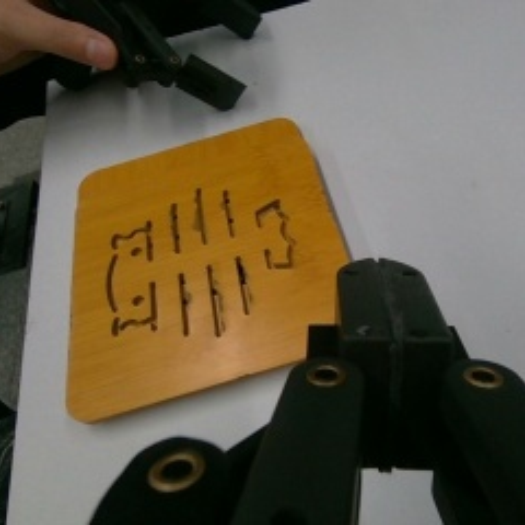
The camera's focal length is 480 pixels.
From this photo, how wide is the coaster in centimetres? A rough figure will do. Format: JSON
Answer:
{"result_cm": 14}
